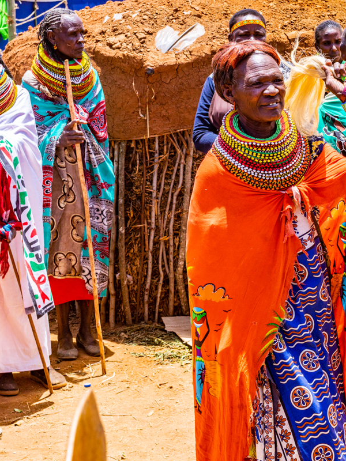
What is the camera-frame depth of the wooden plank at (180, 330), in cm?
593.8
